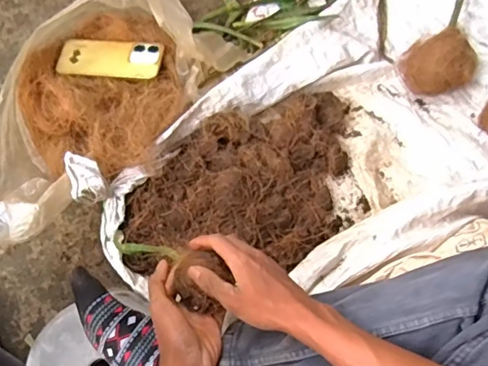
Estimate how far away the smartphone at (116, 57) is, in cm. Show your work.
Edges: (57, 58), (161, 62)
Actual size across the line of sight ≈ 16.6 cm
Size in pixels = √((161 − 57)² + (62 − 58)²) = 104 px
Focal length ≈ 520 px
Depth = focal length × actual size / size in pixels = 520 × 16.6 / 104 = 83.0 cm
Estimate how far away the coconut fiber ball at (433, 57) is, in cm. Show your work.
Edges: (404, 83), (473, 48)
Actual size across the line of sight ≈ 12.7 cm
Size in pixels = √((473 − 404)² + (83 − 48)²) = 77 px
Depth = focal length × actual size / size in pixels = 520 × 12.7 / 77 = 85.8 cm
